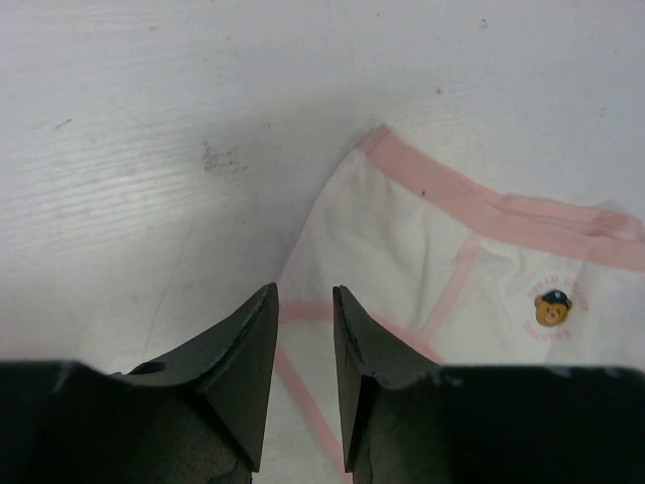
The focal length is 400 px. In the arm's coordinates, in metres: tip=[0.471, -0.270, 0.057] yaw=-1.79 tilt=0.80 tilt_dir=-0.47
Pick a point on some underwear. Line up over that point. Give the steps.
Underwear: pixel (480, 276)
Spot straight below the gripper: (291, 274)
Gap right in the image ≈ 0.101 m
Gap up in the image ≈ -0.005 m
Image right, in the arm's axes = (cos(yaw), sin(yaw)) = (cos(-1.79), sin(-1.79)) = (-0.217, -0.976)
Image up, in the arm's axes = (-sin(yaw), cos(yaw)) = (0.976, -0.217)
Move = gap right * image right + gap up * image up = 0.101 * (-0.217, -0.976) + (-0.005) * (0.976, -0.217) = (-0.027, -0.097) m
Goal = tip + move = (0.471, -0.270) + (-0.027, -0.097) = (0.444, -0.367) m
Length of the move = sqrt((-0.027)^2 + (-0.097)^2) = 0.101 m
Lined up before moving (within 0.02 m)? 0.101 >= 0.02, so no
